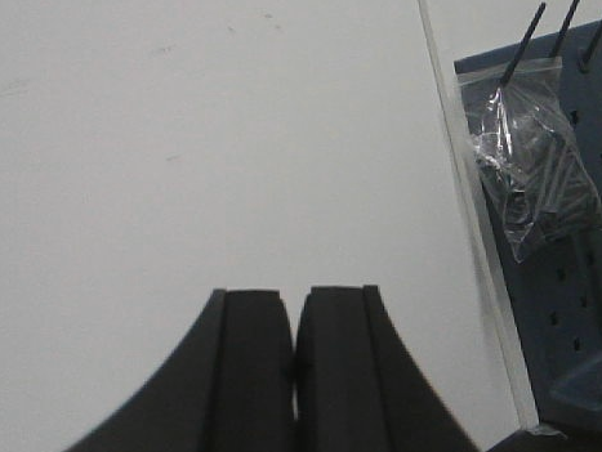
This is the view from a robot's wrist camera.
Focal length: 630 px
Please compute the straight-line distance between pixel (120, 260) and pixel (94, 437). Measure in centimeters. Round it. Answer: 63
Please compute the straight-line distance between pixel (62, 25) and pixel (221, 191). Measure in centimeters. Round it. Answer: 24
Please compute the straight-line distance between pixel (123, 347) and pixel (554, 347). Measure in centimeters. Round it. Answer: 64
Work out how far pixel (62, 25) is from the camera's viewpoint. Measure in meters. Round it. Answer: 0.64
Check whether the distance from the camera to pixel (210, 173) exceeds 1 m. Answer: no
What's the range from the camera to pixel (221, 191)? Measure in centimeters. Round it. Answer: 74
